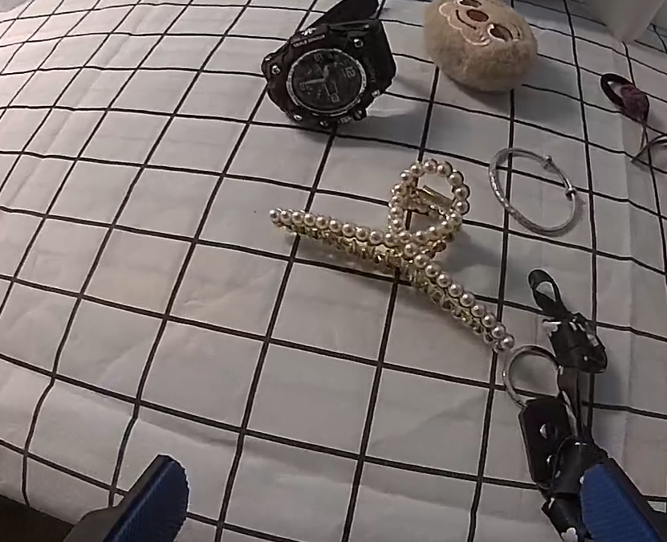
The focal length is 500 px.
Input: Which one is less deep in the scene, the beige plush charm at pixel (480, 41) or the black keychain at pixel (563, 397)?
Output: The black keychain
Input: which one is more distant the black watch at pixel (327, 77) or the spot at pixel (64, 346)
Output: The black watch at pixel (327, 77)
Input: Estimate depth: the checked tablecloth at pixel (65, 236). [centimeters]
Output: Roughly 23.0 centimeters
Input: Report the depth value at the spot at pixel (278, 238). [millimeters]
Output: Roughly 227 millimeters
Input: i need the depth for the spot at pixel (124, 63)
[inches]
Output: Roughly 11.7 inches
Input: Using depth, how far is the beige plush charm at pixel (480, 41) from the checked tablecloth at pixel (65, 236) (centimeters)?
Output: Roughly 24.4 centimeters
